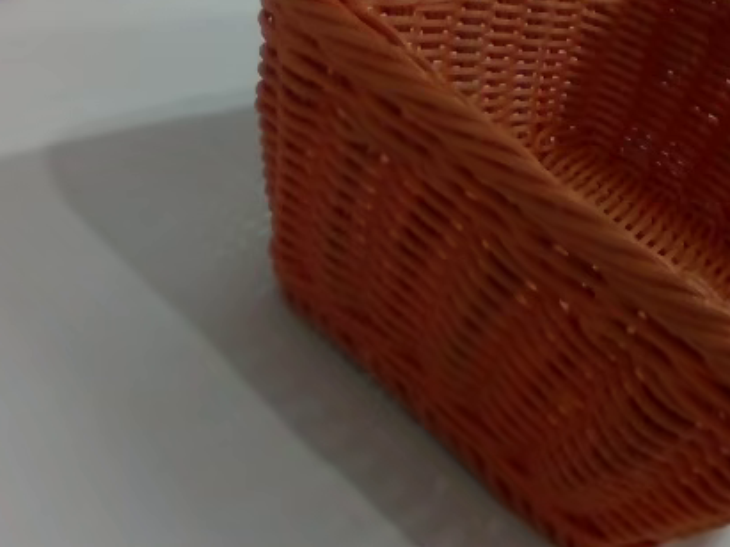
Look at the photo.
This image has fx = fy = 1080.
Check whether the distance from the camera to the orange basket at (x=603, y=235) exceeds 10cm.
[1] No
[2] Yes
2
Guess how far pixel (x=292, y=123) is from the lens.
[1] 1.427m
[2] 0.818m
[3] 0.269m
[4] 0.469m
3
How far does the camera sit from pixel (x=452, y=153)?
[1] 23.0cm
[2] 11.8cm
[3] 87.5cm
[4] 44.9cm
1
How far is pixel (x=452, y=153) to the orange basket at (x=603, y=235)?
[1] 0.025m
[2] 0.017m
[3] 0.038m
3
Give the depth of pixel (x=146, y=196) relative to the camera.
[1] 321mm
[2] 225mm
1
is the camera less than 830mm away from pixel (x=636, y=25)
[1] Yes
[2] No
1
